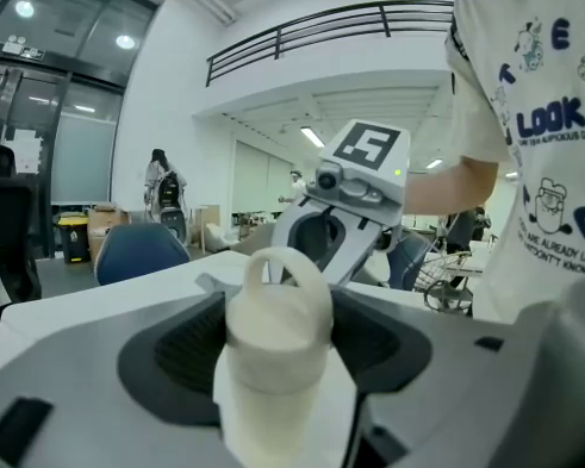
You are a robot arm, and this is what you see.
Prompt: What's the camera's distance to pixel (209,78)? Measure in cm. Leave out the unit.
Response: 232.8

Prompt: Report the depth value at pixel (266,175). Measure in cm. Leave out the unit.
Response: 488.0

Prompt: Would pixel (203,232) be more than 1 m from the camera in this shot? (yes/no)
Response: Yes.

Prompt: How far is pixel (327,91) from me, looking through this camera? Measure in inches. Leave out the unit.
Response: 72.0

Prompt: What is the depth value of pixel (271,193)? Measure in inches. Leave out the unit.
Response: 205.9

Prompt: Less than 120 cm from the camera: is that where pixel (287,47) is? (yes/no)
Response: No.

